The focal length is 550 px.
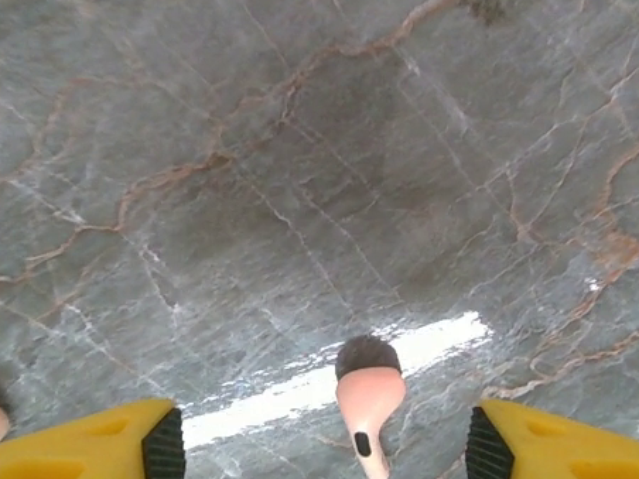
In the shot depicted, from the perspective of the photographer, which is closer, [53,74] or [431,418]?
[53,74]

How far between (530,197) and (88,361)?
11.2 cm

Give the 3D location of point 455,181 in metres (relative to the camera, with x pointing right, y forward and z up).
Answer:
(0.030, 0.123, 0.013)

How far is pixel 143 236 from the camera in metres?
0.128

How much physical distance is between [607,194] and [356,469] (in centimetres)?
9.1

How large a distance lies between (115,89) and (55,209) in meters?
0.031

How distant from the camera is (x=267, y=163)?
4.83 inches

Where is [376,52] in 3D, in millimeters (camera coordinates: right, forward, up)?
(12, 116, 40)

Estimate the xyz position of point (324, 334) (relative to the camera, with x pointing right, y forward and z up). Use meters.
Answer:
(0.001, 0.134, -0.023)

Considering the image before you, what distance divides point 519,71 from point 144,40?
0.264ft

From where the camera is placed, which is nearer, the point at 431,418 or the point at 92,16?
the point at 92,16

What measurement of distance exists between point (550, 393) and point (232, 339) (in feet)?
0.261

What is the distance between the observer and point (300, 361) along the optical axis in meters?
0.136

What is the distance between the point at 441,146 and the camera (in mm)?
121

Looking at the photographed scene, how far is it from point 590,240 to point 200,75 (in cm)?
9.5

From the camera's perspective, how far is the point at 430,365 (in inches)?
5.34

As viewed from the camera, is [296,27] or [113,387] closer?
[296,27]

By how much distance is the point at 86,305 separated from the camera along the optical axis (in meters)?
0.133

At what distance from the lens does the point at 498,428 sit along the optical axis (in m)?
0.079

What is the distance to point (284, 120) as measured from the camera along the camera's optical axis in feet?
0.394

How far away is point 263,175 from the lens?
12.4 cm
